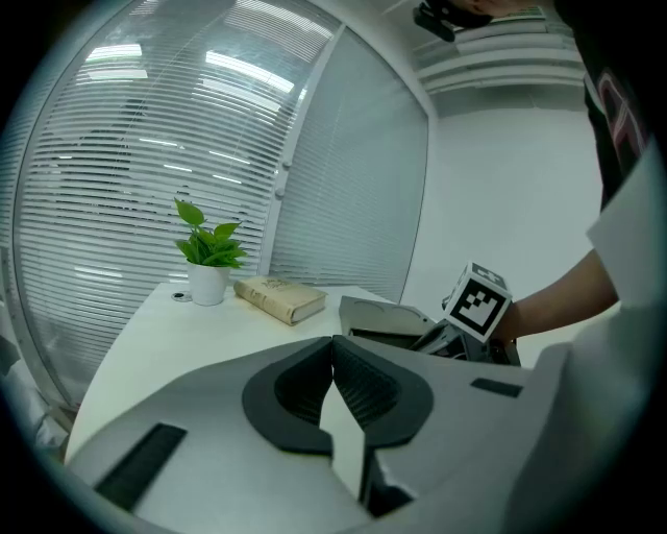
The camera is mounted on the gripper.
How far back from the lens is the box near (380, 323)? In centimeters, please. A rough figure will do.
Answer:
31 cm.
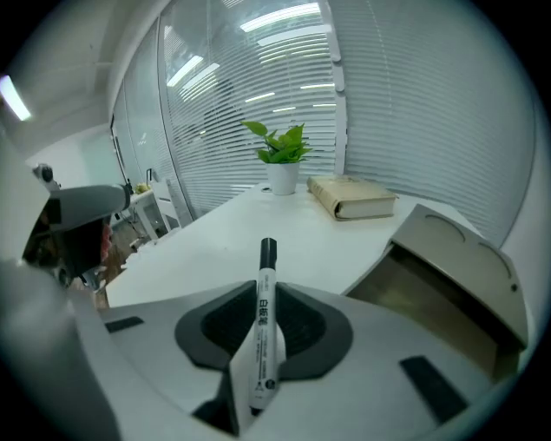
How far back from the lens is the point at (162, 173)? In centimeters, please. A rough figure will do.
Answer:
92 cm.
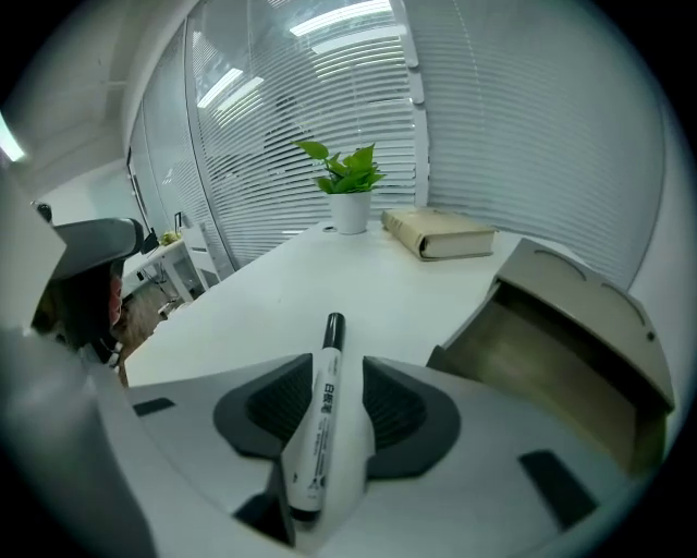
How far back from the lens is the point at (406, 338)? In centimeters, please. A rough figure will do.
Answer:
13 cm.
